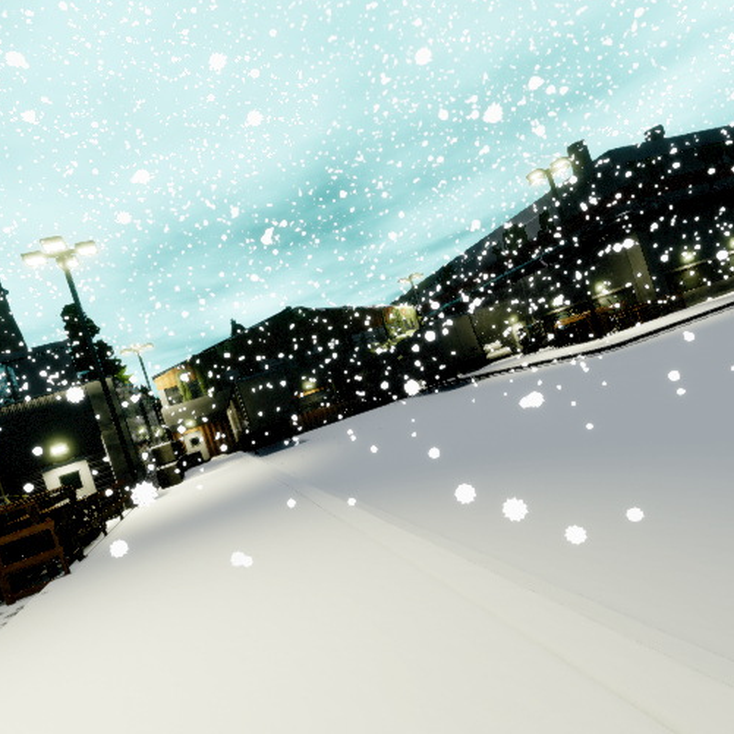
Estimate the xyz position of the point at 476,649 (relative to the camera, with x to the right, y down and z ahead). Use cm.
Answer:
(66, 174, 282)

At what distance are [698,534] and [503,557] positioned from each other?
1.58 meters

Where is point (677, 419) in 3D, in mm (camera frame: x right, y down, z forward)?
(4786, 858, 7606)

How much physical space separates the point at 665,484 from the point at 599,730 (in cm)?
386

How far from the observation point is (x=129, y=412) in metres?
20.1

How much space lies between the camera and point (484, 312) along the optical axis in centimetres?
4758

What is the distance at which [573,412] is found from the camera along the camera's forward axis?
10.6 meters

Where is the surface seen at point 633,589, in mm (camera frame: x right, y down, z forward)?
(1923, 1634, 3459)

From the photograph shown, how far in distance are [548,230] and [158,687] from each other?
39.7 metres

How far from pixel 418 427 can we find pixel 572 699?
46.4ft

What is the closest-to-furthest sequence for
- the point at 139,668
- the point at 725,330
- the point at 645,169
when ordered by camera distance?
the point at 139,668
the point at 725,330
the point at 645,169

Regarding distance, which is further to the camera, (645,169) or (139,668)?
(645,169)

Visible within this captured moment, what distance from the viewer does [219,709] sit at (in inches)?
116

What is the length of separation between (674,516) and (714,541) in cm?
61

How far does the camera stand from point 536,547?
4.58 meters

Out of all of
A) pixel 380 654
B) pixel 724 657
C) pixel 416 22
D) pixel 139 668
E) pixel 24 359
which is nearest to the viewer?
pixel 724 657

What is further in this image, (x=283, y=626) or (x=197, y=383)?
(x=197, y=383)

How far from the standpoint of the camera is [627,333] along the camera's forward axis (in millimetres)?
25311

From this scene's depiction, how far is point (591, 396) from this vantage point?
39.2 ft

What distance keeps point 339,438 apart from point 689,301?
85.4 feet

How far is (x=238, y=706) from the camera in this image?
290 cm

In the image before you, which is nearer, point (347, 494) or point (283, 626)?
point (283, 626)

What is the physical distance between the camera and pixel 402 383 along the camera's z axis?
1353 inches
